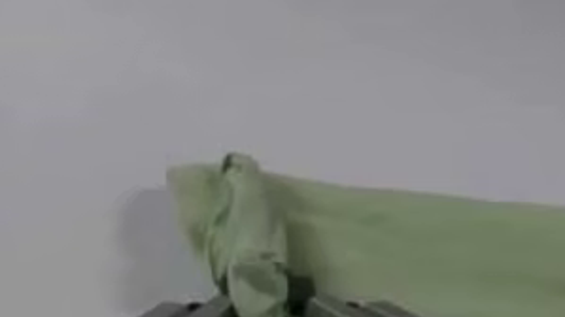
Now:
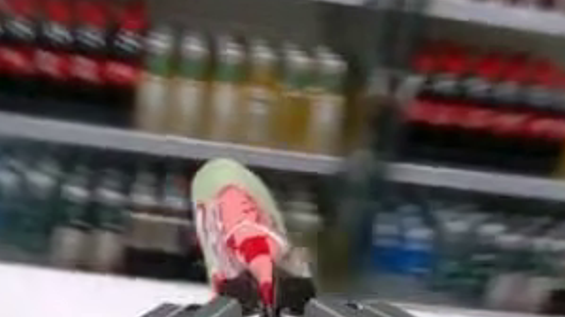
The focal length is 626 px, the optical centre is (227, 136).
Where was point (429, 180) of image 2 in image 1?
out of view
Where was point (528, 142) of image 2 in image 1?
out of view
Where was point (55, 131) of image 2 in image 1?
out of view
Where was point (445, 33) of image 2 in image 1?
out of view
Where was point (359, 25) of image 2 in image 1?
out of view
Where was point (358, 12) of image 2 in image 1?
out of view
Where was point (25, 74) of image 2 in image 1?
out of view
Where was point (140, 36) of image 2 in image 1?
out of view
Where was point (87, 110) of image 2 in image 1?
out of view
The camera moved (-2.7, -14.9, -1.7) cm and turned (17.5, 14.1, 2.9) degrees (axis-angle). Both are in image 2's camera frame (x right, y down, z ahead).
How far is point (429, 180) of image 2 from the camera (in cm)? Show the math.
In image 1: out of view, so can't triangulate
Depth by eye ≈ 136.2 cm
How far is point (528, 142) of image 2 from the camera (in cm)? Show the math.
In image 1: out of view, so can't triangulate
Depth by eye ≈ 139.0 cm
